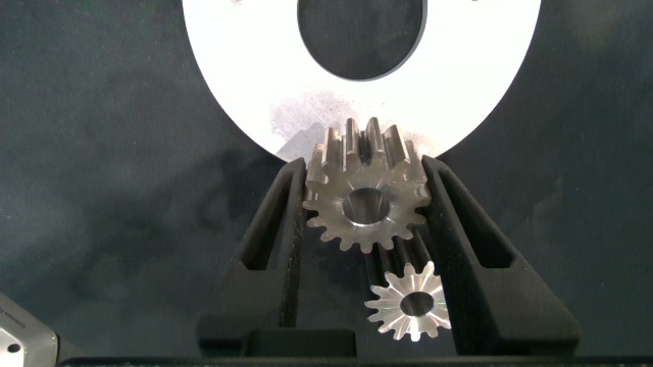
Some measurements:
<question>Which sits further from the lens, pixel (478, 282) or pixel (187, 134)?</question>
<answer>Pixel (187, 134)</answer>
<question>What is the distance between the camera and the round white plate @ (245, 92)?</question>
<answer>Approx. 0.138m</answer>
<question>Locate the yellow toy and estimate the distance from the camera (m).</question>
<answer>No yellow toy visible</answer>
<question>Find a smaller gear and give the pixel.</question>
<answer>(392, 305)</answer>
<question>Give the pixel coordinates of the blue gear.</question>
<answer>Not in frame</answer>
<question>What's the as-the-crow-flies distance from pixel (574, 52) to pixel (165, 112)?</question>
<answer>Approx. 0.175m</answer>
